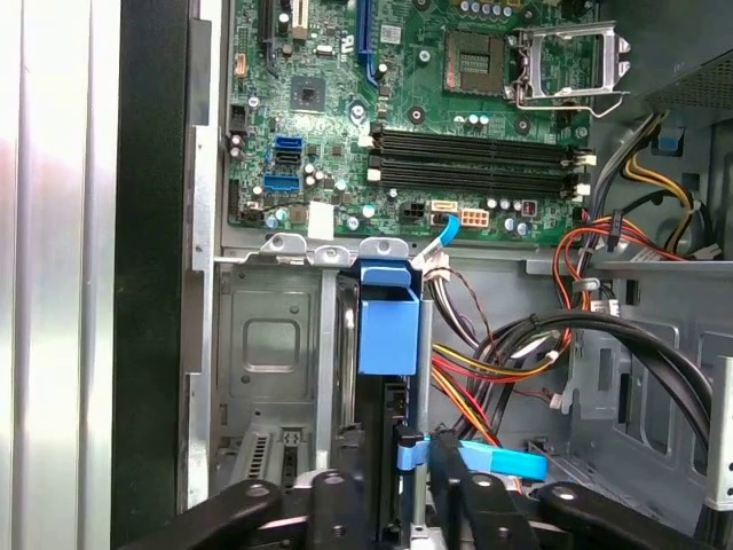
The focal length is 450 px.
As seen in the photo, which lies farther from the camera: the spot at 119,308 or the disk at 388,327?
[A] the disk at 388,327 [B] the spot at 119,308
[A] the disk at 388,327
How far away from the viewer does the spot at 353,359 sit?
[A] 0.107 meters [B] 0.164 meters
[B] 0.164 meters
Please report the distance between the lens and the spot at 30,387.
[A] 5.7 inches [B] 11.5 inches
[B] 11.5 inches
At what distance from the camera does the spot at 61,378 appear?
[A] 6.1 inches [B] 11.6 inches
[B] 11.6 inches
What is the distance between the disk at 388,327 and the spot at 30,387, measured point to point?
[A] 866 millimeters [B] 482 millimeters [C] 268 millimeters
[C] 268 millimeters
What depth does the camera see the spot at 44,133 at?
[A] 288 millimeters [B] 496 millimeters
[A] 288 millimeters
